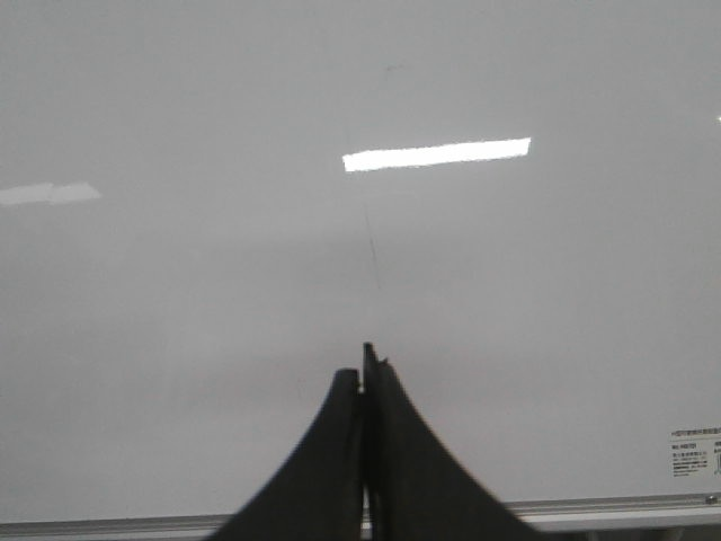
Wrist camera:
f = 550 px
> Lateral offset, tool tip to the small printed label? Tell me briefly.
Roughly 18.0 cm right for the small printed label.
> how much left or right till im lined up with the whiteboard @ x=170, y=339
Tell me briefly.
11.0 cm left to line up with the whiteboard.
> In gripper-forward terms, how far away is the whiteboard from the tips? Tell me briefly.
Roughly 18.2 cm ahead of the tips.
> Robot, how far forward along the approach axis is the small printed label from your fingertips? Tell me briefly.
Around 15.3 cm to go.
